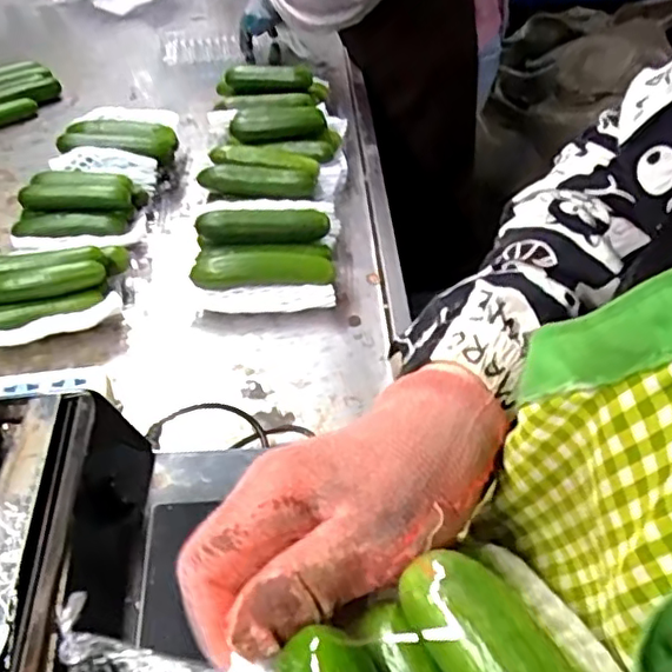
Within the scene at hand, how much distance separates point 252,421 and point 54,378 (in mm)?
180

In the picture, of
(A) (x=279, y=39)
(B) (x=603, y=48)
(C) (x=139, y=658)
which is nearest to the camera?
(C) (x=139, y=658)

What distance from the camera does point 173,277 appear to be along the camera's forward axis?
74.1cm

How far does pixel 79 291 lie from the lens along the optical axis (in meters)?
0.64

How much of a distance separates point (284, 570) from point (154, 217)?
2.056 feet

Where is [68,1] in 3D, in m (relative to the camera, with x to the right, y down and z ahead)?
(-0.494, -0.618, 1.232)

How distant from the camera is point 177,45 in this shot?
3.641 ft

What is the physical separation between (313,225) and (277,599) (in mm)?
516

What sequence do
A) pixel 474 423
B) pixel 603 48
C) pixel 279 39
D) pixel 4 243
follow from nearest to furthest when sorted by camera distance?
pixel 474 423 → pixel 4 243 → pixel 279 39 → pixel 603 48

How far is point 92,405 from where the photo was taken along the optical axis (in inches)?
15.30

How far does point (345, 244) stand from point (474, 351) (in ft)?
1.65

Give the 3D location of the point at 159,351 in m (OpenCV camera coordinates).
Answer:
(-0.174, 0.015, 0.664)

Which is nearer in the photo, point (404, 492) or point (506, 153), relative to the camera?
point (404, 492)

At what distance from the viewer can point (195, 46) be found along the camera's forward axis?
113.8cm

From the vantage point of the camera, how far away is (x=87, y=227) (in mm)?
730

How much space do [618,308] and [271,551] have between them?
0.13 m

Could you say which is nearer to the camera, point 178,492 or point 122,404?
point 178,492

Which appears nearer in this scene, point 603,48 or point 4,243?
point 4,243

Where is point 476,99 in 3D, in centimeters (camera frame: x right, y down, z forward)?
(21.2, -35.9, 104.5)

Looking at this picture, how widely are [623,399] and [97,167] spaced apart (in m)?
0.71

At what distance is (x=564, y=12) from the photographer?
138.9 centimetres

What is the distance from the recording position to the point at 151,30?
118.3 cm

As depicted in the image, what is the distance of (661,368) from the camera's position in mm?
193
